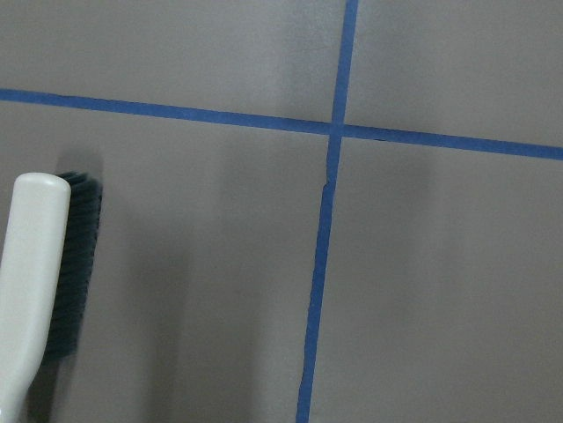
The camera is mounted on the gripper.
How far into the scene is point (397,283), counting from the camera? Answer in a sentence.
Answer: The distance from the camera to point (397,283) is 321 mm.
Report the depth value at point (389,359). Answer in a sentence.
Answer: From the viewpoint of this photo, point (389,359) is 319 mm away.
Camera-to-point (547,78) range? Answer in a sentence.
Answer: The picture puts point (547,78) at a depth of 321 mm.
How far off is point (514,195) from whoever took this picture? Answer in a sentence.
Answer: In camera coordinates, point (514,195) has a depth of 319 mm.
the depth at point (462,144)? Answer in a sentence.
Answer: Looking through the camera, point (462,144) is about 322 mm away.
Guess how far point (548,219) is from the lens. Answer in a sentence.
Answer: The estimated depth of point (548,219) from the camera is 318 mm.
